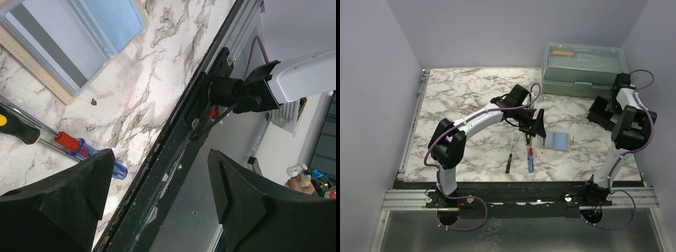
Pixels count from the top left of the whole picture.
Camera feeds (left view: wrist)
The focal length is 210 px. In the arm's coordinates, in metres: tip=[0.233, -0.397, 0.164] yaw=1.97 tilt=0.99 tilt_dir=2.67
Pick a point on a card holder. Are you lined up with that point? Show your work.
Card holder: pixel (37, 67)
Spot straight below the gripper: (69, 120)
Error right in the image ≈ -0.026 m
Error up in the image ≈ 0.060 m
Image right, in the arm's axes = (cos(yaw), sin(yaw)) = (cos(1.97), sin(1.97)) = (-0.389, 0.921)
Image up, in the arm's axes = (-sin(yaw), cos(yaw)) = (-0.921, -0.389)
Move = error right × image right + error up × image up = -0.026 × (-0.389, 0.921) + 0.060 × (-0.921, -0.389) = (-0.045, -0.047) m
Target = tip + move = (0.233, -0.397) + (-0.045, -0.047) = (0.188, -0.444) m
Length of the move = √((-0.045)² + (-0.047)²) = 0.065 m
Lined up (within 0.02 m)? 0.065 ≥ 0.02, so no
